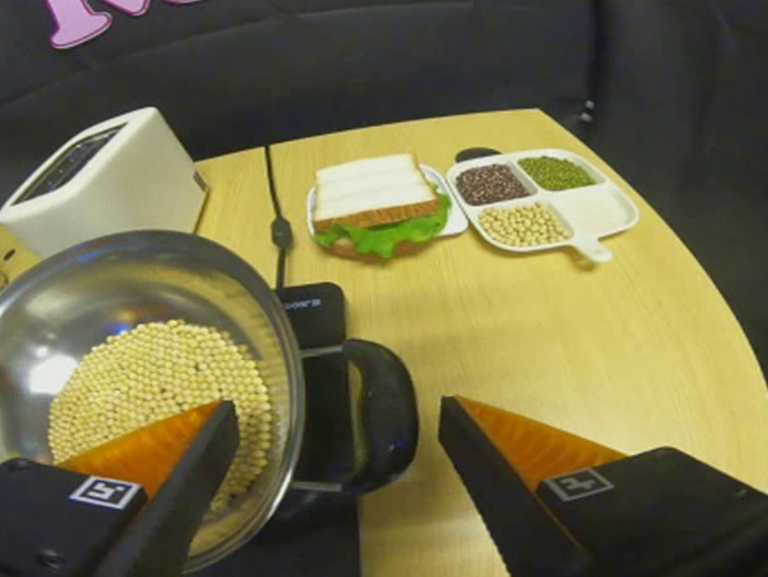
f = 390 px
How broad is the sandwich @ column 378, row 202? 9.9 cm
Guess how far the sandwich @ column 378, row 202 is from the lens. 26.5 cm
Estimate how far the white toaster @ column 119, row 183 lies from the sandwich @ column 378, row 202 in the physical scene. 20.8 cm
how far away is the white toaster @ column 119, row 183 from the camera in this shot 26.9 cm
